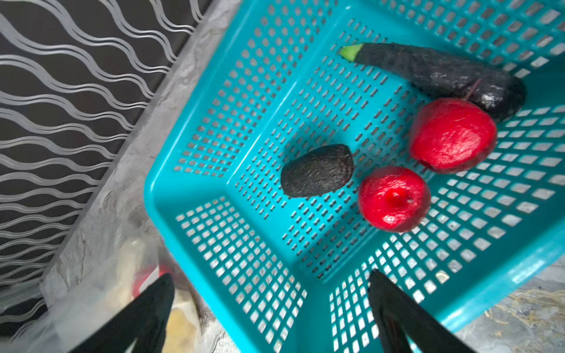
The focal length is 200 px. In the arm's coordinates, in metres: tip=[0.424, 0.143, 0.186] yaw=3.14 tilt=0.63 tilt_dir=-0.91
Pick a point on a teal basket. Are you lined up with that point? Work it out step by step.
Teal basket: pixel (189, 146)
Going straight down, the gripper lands at: (325, 215)
Error right in the image ≈ -0.130 m
Error up in the image ≈ 0.077 m
Image right, in the arm's axes = (cos(yaw), sin(yaw)) = (cos(3.14), sin(3.14)) = (-1.000, 0.002)
Image up, in the arm's axes = (-sin(yaw), cos(yaw)) = (-0.002, -1.000)
Move = error right * image right + error up * image up = -0.130 * (-1.000, 0.002) + 0.077 * (-0.002, -1.000) = (0.130, -0.077) m
Target = tip + move = (0.424, 0.143) + (0.130, -0.077) = (0.554, 0.066) m
Distance to move = sqrt(0.130^2 + (-0.077)^2) = 0.151 m
Lined up (within 0.02 m)? 0.151 >= 0.02, so no
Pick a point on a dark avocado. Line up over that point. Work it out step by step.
Dark avocado: pixel (318, 174)
Going straight down, the gripper lands at: (325, 215)
Error right in the image ≈ 0.000 m
Error up in the image ≈ 0.048 m
Image right, in the arm's axes = (cos(yaw), sin(yaw)) = (cos(3.14), sin(3.14)) = (-1.000, 0.002)
Image up, in the arm's axes = (-sin(yaw), cos(yaw)) = (-0.002, -1.000)
Move = error right * image right + error up * image up = 0.000 * (-1.000, 0.002) + 0.048 * (-0.002, -1.000) = (0.000, -0.048) m
Target = tip + move = (0.424, 0.143) + (0.000, -0.048) = (0.424, 0.095) m
Distance to move = sqrt(0.000^2 + (-0.048)^2) = 0.048 m
Lined up already (within 0.02 m)? 0.048 >= 0.02, so no
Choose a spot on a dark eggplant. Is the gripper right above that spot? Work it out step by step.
Dark eggplant: pixel (443, 76)
Going straight down, the gripper lands at: (325, 215)
Error right in the image ≈ 0.111 m
Error up in the image ≈ 0.132 m
Image right, in the arm's axes = (cos(yaw), sin(yaw)) = (cos(3.14), sin(3.14)) = (-1.000, 0.002)
Image up, in the arm's axes = (-sin(yaw), cos(yaw)) = (-0.002, -1.000)
Move = error right * image right + error up * image up = 0.111 * (-1.000, 0.002) + 0.132 * (-0.002, -1.000) = (-0.111, -0.132) m
Target = tip + move = (0.424, 0.143) + (-0.111, -0.132) = (0.313, 0.011) m
Distance to move = sqrt((-0.111)^2 + (-0.132)^2) = 0.172 m
Lined up (within 0.02 m)? 0.172 >= 0.02, so no
